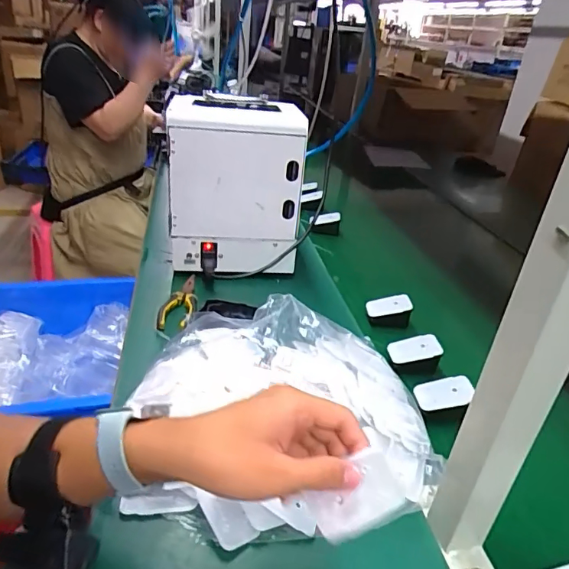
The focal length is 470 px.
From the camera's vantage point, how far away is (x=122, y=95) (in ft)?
4.629

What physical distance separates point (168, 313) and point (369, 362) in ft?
1.000

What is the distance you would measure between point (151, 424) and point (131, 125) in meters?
1.341

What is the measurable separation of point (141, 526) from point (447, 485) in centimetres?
28.7

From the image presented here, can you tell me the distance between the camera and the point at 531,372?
344 millimetres

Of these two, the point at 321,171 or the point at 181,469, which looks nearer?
the point at 181,469

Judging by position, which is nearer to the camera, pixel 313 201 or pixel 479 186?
pixel 313 201

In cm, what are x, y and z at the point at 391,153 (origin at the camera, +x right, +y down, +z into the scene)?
(41.0, -50.1, 179.5)

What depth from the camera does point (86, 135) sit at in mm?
1492

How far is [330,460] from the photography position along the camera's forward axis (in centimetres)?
31.4

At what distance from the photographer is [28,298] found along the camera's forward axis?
989mm

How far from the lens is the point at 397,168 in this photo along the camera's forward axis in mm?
1668

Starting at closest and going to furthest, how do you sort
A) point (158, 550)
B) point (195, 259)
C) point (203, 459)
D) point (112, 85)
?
1. point (203, 459)
2. point (158, 550)
3. point (195, 259)
4. point (112, 85)

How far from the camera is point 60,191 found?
5.060ft

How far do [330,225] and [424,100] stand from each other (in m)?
1.201

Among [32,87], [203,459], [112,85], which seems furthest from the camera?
[32,87]

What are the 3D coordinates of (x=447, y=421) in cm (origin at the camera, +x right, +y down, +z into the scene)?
(19.1, 16.0, 55.1)

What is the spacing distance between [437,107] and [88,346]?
1699 millimetres

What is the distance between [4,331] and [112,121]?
724 millimetres

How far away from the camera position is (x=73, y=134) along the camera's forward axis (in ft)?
4.874

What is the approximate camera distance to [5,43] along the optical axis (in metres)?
2.343

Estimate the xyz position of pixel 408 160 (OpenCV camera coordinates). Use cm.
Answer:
(44.2, -44.5, 168.3)

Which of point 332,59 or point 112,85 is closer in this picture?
point 112,85
